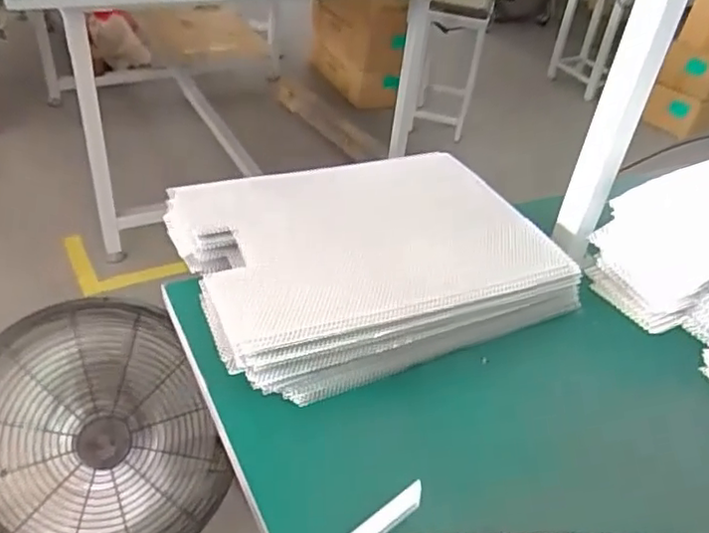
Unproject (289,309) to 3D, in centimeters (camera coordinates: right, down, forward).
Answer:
(-6.0, 4.0, 60.0)

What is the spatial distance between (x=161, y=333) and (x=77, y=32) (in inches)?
32.49

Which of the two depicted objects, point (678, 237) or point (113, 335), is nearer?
point (678, 237)

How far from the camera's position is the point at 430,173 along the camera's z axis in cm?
73.5

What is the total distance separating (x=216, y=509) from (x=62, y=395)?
1.032ft

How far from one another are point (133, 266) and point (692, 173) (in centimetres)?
153.4

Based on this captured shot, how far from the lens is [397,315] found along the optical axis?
0.555m

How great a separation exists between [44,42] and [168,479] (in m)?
2.140

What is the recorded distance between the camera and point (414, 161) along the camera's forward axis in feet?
2.468

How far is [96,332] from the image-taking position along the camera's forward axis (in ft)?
3.533

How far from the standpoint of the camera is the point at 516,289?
1.960 ft

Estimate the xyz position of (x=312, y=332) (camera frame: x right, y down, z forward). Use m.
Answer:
(-0.034, 0.054, 0.524)

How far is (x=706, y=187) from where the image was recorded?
678mm

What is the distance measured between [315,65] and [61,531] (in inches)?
81.38

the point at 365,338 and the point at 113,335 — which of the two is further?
the point at 113,335

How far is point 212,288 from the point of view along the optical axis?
0.586 m

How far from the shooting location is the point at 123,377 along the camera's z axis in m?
1.084

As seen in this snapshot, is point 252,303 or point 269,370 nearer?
point 269,370

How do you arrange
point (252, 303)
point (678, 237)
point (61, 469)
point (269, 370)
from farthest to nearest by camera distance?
point (61, 469) > point (678, 237) > point (252, 303) > point (269, 370)

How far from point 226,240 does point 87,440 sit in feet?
1.843

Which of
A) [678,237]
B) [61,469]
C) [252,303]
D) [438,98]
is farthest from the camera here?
[438,98]

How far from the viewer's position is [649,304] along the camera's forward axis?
681 mm

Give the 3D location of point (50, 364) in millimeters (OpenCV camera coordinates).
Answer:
(-479, 154, 1011)
